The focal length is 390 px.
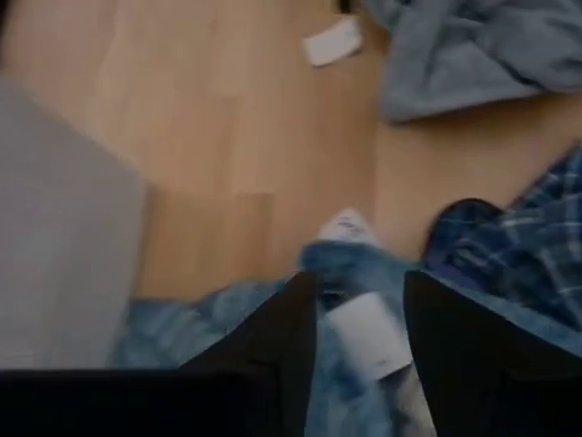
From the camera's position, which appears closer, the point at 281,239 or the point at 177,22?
the point at 281,239

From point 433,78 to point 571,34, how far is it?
9.0cm

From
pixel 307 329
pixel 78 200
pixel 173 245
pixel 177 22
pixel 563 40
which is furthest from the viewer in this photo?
pixel 177 22

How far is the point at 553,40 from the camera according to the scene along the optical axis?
0.24m

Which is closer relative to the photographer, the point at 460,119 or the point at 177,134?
the point at 460,119

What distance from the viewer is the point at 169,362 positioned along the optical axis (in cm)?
30.8

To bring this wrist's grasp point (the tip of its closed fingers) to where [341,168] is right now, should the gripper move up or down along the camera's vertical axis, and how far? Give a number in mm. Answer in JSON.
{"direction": "up", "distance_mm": 62}

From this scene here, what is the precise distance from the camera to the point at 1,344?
0.798 ft

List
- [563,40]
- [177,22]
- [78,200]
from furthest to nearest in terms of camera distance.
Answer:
[177,22]
[78,200]
[563,40]

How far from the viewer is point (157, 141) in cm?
40.0

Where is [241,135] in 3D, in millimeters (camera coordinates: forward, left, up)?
(369, 44, 77)

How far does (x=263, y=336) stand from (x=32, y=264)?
0.25m

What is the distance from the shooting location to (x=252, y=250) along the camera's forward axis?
1.092 ft

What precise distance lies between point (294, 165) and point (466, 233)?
153 mm

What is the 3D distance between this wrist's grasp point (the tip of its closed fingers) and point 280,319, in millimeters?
39

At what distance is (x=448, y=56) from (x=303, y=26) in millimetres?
160

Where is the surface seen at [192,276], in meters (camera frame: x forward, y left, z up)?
(0.345, 0.084, -0.049)

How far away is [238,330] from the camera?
0.07 metres

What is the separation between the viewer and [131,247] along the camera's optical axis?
0.35m

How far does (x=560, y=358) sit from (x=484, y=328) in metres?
0.01

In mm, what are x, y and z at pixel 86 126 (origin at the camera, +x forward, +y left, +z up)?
(436, 215, 97)

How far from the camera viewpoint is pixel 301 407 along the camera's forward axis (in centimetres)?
8.5

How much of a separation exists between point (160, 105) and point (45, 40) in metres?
0.21

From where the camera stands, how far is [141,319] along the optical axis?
335 mm

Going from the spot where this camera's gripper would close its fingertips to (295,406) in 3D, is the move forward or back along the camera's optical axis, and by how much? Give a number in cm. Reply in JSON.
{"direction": "back", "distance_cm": 3.0}

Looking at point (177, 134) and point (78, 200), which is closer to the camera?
point (78, 200)

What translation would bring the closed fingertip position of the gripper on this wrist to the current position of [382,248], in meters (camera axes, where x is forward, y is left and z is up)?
(0.188, -0.050, -0.003)
